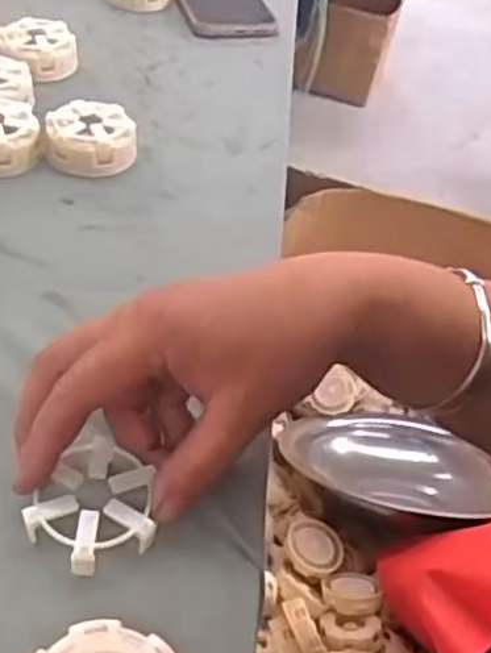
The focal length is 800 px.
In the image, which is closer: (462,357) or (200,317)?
(200,317)

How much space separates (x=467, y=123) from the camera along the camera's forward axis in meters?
1.939

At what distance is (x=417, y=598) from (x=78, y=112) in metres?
0.535

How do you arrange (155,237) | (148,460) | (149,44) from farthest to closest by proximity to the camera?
(149,44)
(155,237)
(148,460)

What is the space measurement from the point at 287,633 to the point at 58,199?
1.609 feet

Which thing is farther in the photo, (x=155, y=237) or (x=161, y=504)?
(x=155, y=237)

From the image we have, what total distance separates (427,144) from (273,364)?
164.7cm

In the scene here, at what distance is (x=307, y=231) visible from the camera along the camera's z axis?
1080 millimetres

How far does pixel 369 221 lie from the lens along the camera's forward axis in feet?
3.578

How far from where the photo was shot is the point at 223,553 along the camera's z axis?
1.119ft

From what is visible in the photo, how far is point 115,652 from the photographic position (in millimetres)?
281

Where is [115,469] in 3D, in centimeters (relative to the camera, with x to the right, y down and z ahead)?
(-6.0, 6.6, 36.3)

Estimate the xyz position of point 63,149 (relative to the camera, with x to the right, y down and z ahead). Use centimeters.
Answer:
(-12.1, -11.7, 51.9)

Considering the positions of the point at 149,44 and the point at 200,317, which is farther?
the point at 149,44

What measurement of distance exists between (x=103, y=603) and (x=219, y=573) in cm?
5.1

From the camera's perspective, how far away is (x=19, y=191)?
502mm

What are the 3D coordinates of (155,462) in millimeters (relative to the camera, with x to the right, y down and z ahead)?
(-40, 61, 352)

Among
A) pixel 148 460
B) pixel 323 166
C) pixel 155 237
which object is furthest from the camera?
pixel 323 166

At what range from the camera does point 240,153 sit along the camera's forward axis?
581 mm

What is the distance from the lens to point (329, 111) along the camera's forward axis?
185.6 centimetres

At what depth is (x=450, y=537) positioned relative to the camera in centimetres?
80.6

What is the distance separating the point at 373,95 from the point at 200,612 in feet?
5.825

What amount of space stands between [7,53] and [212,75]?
0.165 m
